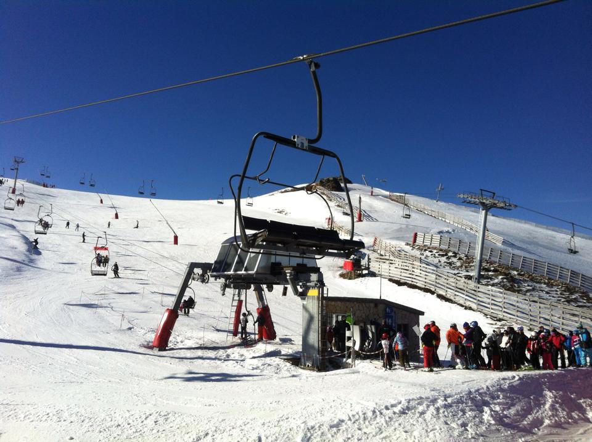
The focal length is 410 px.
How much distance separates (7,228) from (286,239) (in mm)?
35678

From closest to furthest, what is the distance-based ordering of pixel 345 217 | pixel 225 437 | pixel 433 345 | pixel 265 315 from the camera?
pixel 225 437
pixel 433 345
pixel 265 315
pixel 345 217

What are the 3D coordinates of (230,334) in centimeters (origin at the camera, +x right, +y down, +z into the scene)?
(-283, 490, 1773)

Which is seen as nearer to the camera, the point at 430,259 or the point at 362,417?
the point at 362,417

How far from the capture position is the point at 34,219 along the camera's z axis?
1719 inches

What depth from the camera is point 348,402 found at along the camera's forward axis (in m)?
7.97

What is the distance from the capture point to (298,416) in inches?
288

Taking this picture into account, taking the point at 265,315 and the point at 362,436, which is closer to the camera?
the point at 362,436

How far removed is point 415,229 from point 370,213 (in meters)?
12.6

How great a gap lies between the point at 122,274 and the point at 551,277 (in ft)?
125

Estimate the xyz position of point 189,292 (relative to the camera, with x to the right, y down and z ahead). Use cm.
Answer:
(-651, 435, 2500)

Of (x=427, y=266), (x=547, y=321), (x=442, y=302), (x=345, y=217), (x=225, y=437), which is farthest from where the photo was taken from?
(x=345, y=217)

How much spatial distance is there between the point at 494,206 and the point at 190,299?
2862 centimetres

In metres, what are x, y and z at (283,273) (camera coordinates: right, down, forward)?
(-0.42, 1.72, 13.51)

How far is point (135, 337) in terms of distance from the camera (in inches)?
595

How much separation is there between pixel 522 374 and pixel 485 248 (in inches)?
1474

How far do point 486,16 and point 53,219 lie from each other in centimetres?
5052

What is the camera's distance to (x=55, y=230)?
3925 centimetres

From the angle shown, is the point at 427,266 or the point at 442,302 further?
the point at 427,266

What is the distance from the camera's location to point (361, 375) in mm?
10609

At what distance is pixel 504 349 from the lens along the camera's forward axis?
13.0 meters

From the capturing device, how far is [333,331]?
15.5 metres

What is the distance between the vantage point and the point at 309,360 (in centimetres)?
1276
